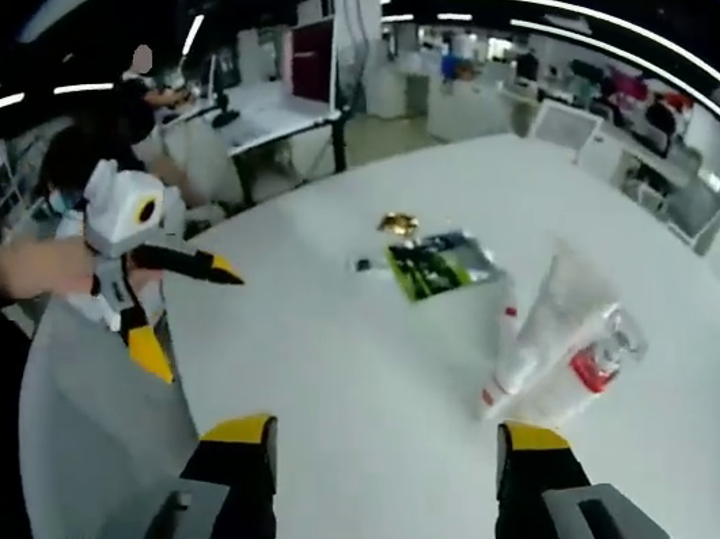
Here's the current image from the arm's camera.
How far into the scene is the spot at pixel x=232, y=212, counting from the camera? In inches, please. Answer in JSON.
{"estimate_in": 66}
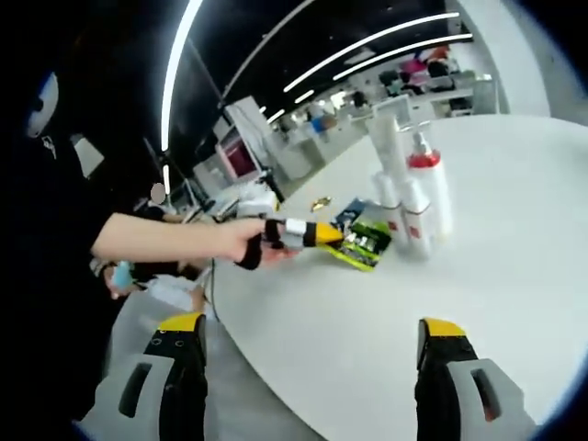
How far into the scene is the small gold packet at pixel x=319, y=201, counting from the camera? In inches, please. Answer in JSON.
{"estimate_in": 23}
